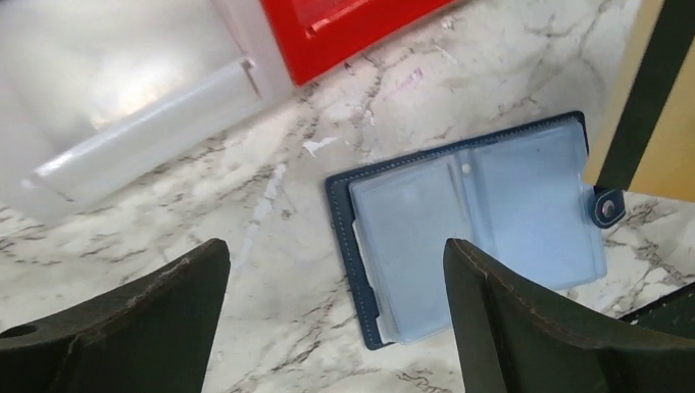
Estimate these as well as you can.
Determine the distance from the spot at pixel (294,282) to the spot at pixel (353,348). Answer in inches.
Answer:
2.1 in
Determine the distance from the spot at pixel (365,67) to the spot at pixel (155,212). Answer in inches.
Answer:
5.2 in
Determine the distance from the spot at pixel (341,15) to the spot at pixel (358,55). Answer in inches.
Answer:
2.0 in
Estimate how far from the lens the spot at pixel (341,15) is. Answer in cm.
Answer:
18.2 cm
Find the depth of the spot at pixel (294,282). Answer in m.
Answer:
0.242 m
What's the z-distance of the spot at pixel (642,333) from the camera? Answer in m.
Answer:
0.070 m
